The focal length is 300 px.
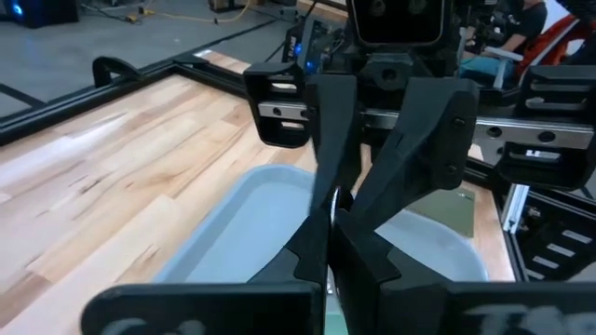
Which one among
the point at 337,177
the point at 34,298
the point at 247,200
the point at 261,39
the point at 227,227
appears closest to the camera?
the point at 337,177

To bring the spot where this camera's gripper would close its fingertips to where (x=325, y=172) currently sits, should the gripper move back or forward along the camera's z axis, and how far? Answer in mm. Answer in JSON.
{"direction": "forward", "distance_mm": 19}

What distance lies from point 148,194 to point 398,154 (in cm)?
37.6

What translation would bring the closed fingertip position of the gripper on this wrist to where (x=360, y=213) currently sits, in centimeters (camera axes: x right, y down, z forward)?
(1.2, -0.3, 0.3)

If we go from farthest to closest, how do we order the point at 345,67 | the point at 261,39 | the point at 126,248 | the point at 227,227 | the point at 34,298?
1. the point at 261,39
2. the point at 227,227
3. the point at 126,248
4. the point at 34,298
5. the point at 345,67

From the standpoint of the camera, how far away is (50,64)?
234.8 centimetres

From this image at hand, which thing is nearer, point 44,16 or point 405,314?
point 405,314

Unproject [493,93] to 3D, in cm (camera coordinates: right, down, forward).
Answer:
(9.5, -3.8, 14.7)

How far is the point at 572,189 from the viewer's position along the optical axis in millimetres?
146

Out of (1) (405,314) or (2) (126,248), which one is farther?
(2) (126,248)

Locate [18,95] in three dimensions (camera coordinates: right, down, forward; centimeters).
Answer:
(-186.4, -49.5, 196.9)

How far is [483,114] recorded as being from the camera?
0.493 ft

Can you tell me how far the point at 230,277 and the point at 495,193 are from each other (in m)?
0.527

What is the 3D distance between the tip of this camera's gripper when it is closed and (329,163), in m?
0.032

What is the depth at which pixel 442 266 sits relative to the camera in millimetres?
418

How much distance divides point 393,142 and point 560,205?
642 mm

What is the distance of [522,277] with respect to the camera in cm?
43.6

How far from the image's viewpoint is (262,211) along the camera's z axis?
0.426 metres

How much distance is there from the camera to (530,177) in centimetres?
15.6

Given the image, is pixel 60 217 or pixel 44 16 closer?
pixel 60 217

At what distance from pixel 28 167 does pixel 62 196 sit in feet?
0.260

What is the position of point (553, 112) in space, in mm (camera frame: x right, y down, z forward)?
(118, -27, 140)

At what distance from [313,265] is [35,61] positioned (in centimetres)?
320.1

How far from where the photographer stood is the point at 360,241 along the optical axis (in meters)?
0.079

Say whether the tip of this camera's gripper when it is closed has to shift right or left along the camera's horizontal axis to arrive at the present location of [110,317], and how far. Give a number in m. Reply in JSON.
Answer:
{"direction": "left", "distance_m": 0.034}

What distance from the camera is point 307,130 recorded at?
215mm

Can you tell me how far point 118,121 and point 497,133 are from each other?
55.5cm
